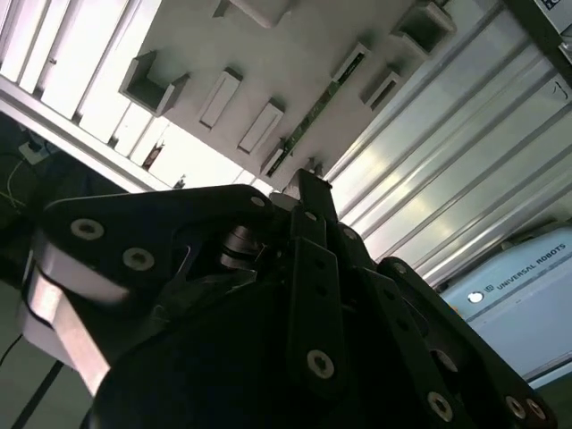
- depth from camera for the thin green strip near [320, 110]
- about 12.9 inches
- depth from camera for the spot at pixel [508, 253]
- about 14.9 inches
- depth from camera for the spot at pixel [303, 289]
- about 3.3 inches
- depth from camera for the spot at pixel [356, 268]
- about 4.3 inches
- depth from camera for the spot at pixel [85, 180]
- about 50.1 inches
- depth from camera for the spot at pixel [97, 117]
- about 13.8 inches
